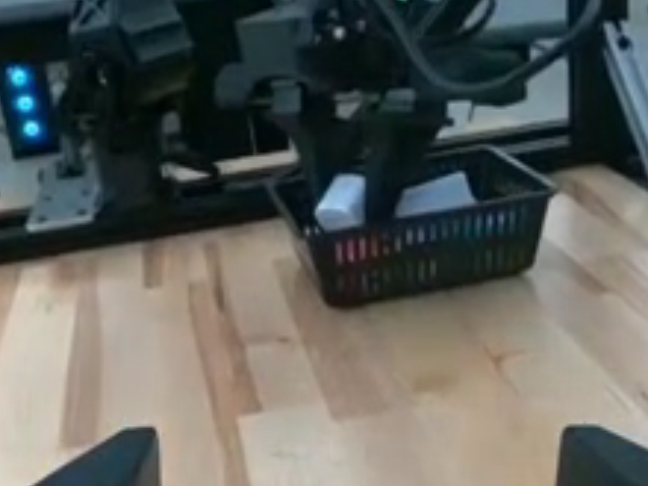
<question>How far away from the viewer does the surface at (637, 187) sit?</question>
<answer>Approx. 703 mm.</answer>
<question>the depth at the surface at (475, 452)?</question>
<answer>Approx. 413 mm.</answer>
<question>The surface at (225, 125) is how far from the camera?</question>
<answer>Approx. 1015 mm.</answer>
